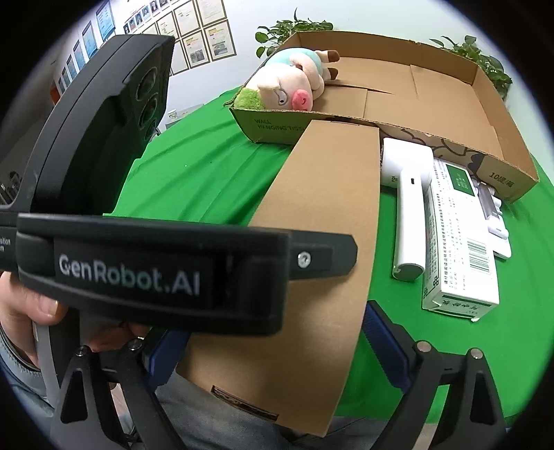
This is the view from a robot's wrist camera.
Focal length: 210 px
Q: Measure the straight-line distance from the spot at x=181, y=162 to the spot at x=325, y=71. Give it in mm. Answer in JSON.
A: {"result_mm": 304}
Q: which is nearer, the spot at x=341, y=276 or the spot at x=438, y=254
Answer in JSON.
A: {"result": "spot at x=341, y=276"}
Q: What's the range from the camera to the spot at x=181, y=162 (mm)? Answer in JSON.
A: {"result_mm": 321}
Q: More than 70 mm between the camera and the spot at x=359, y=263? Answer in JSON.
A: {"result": true}
